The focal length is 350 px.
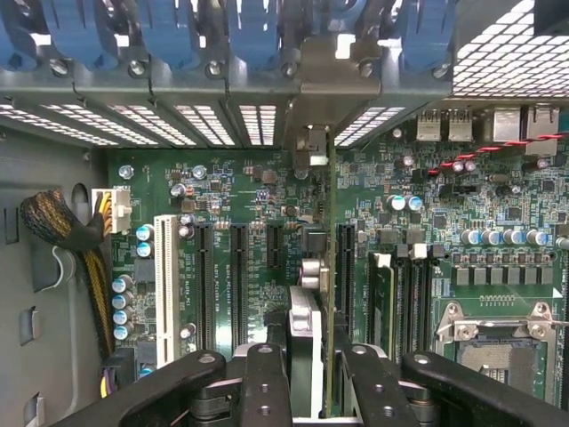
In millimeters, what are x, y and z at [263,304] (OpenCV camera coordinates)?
(-12, 51, 206)

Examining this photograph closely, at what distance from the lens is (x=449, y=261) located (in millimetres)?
209

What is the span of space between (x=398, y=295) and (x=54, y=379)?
0.183 metres

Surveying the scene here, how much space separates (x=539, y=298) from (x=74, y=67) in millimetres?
259

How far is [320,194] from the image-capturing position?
0.196 m

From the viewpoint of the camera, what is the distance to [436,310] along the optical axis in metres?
0.209

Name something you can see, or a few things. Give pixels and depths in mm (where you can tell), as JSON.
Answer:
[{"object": "gpu", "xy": [307, 342]}, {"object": "CPU socket", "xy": [498, 342], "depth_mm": 210}, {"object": "motherboard", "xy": [268, 190], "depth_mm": 202}]

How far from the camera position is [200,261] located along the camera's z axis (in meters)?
0.199

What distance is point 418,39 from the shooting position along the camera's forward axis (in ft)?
0.271

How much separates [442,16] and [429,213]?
0.472ft

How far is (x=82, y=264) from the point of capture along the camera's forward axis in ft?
0.599

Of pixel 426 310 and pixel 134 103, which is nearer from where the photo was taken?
pixel 134 103

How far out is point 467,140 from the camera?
18.9 centimetres

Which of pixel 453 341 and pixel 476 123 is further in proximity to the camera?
pixel 453 341

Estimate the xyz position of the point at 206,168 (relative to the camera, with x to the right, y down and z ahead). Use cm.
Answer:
(-4.4, -2.8, 20.1)

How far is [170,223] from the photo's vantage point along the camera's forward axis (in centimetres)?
18.8

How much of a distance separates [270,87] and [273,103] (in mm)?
11

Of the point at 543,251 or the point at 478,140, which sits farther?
the point at 543,251
